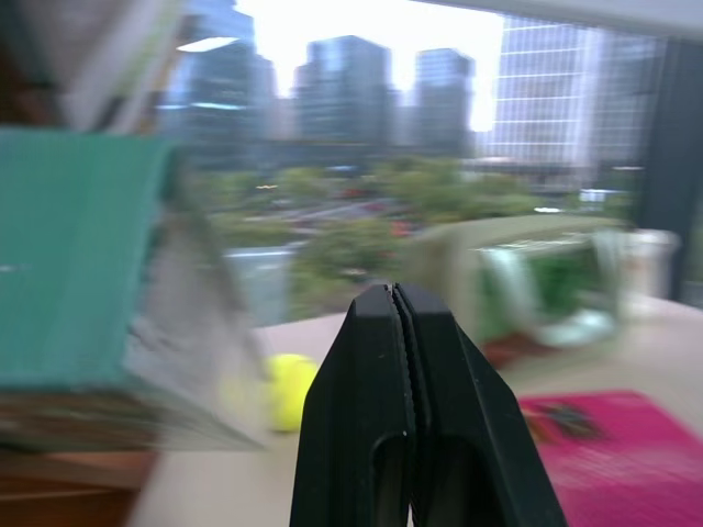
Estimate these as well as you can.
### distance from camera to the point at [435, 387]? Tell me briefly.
I'd say 6.3 cm.

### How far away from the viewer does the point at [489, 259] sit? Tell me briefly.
I'd say 34.8 cm.

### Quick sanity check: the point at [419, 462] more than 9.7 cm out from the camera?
no

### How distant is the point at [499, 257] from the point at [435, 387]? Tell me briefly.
Somewhere around 30.7 cm.

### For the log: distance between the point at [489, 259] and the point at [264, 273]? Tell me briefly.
Best guess: 49.1 cm.

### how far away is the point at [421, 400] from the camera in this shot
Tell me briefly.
Estimated at 6.3 cm.

